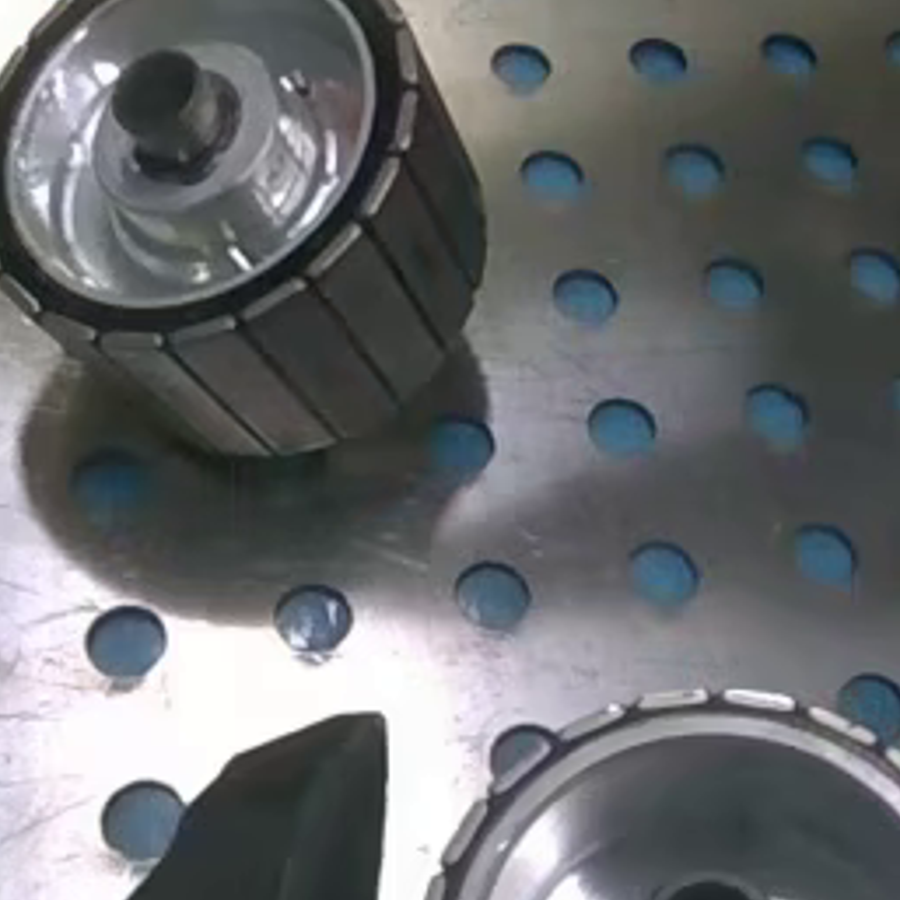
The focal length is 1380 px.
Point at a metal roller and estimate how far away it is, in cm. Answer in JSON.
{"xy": [222, 180], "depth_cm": 11.2}
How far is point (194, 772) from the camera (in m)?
0.123
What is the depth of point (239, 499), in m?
0.134
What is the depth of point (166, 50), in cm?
11.2
